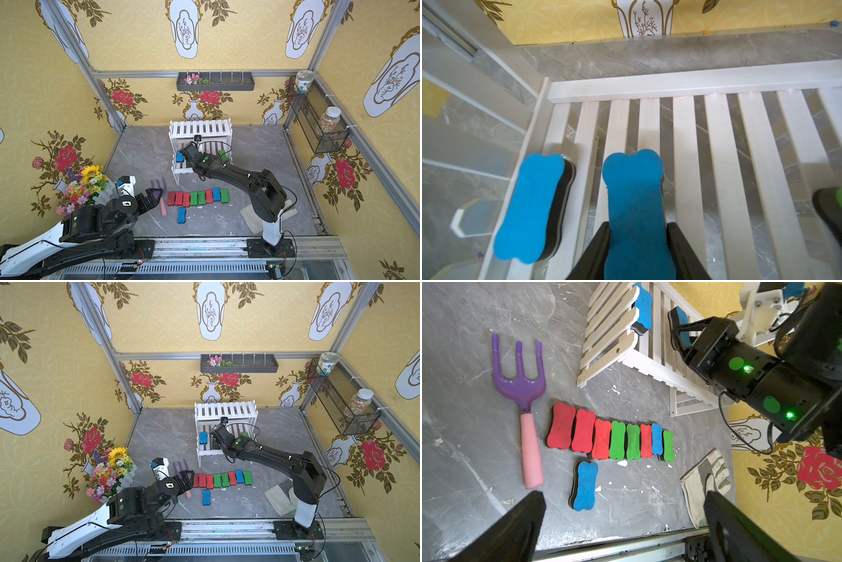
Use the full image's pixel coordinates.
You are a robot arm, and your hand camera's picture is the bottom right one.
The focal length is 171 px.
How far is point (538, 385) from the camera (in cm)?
28.8
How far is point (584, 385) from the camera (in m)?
0.330
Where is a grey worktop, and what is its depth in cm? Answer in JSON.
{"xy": [442, 335], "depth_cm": 23.2}
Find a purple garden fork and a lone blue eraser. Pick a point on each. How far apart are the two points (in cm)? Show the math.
Purple garden fork: at (520, 379), depth ≈ 27.3 cm
Lone blue eraser: at (585, 485), depth ≈ 29.0 cm
Difference in the image plane ≈ 19.3 cm
Depth difference = 29.0 - 27.3 = 1.7 cm
Total distance = √(difference in the image plane² + depth difference²) = √(19.3² + 1.7²) = 19.4 cm
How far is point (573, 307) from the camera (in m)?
0.370
